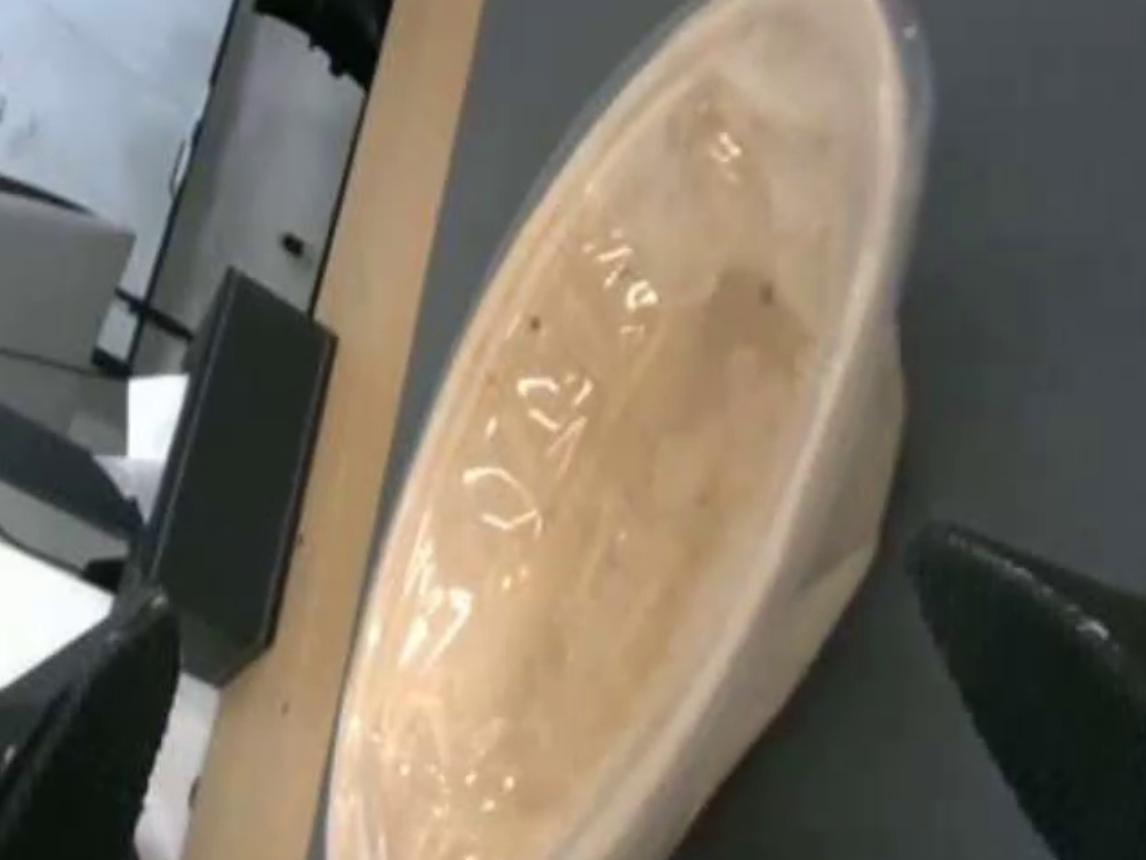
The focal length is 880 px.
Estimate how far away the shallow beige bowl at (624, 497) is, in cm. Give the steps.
Actual size ~ 12.4 cm
Opposite edges: (430, 420), (853, 589)
Size in the image = sqrt((853 - 430)**2 + (589 - 420)**2) = 456 px
Distance from the camera = focal length * actual size / size in the image = 880 * 12.4 / 456 = 23.9 cm
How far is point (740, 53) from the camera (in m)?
0.196
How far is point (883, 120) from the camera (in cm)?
14.9
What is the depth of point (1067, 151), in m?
0.191
